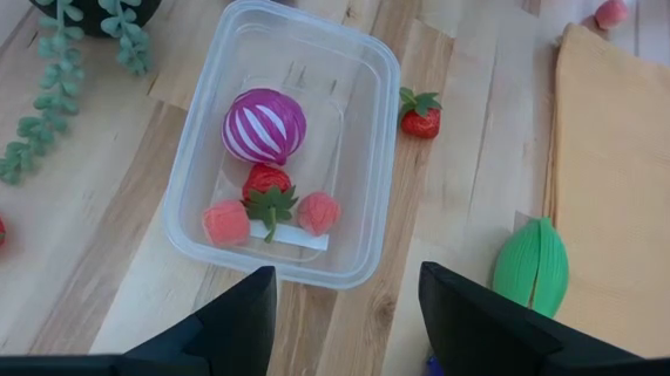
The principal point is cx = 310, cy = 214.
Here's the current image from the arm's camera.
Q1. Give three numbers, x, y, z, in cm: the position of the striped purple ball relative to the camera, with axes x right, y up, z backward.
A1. (-2.7, 5.1, -22.3)

